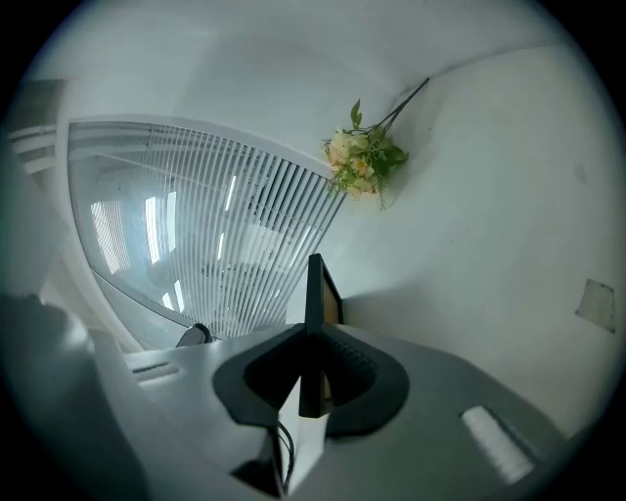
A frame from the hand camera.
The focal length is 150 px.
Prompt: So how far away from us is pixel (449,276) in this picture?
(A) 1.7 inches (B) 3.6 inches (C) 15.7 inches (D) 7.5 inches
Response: B

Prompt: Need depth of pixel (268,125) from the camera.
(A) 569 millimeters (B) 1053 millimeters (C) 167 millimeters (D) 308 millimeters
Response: D

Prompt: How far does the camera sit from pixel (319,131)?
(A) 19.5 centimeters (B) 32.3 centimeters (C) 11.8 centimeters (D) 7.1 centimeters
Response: B

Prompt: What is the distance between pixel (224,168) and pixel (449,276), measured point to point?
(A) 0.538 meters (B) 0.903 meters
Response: A

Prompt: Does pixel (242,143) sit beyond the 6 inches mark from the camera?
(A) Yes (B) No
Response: A

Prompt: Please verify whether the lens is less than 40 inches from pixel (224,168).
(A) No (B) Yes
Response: B

